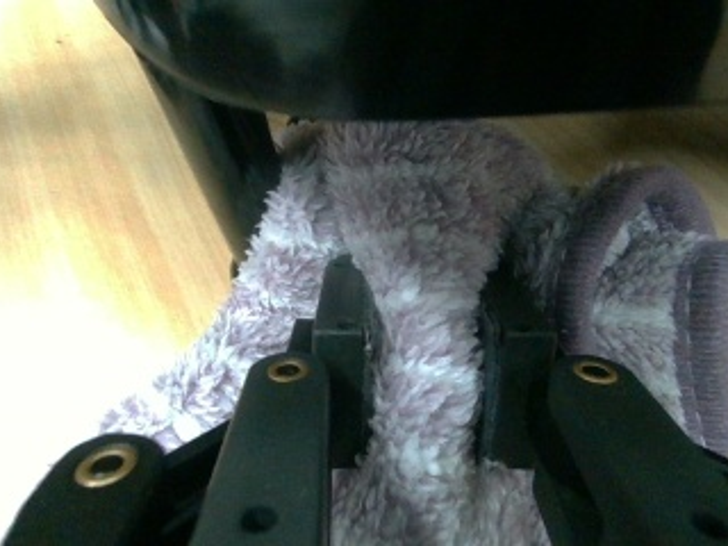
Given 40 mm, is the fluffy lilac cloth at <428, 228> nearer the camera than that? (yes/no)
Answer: No
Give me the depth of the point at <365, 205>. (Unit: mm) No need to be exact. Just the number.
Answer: 97
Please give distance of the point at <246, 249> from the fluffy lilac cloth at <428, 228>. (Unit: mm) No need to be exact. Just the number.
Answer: 40
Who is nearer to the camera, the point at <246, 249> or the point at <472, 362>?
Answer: point at <472, 362>
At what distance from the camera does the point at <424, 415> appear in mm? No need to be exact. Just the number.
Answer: 82
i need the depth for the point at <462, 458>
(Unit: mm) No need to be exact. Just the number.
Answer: 82
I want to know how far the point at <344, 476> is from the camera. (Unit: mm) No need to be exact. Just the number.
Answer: 82
